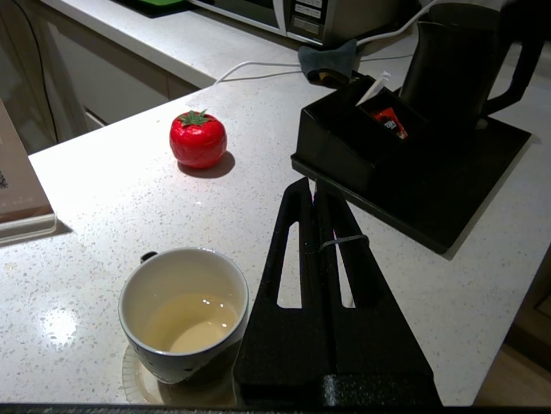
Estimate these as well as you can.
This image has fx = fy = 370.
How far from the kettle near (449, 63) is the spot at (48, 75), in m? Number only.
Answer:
1.491
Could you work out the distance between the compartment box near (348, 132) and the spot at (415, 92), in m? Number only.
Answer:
0.141
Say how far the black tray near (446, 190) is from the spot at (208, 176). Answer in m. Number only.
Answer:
0.324
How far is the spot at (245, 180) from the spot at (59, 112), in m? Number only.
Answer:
1.445
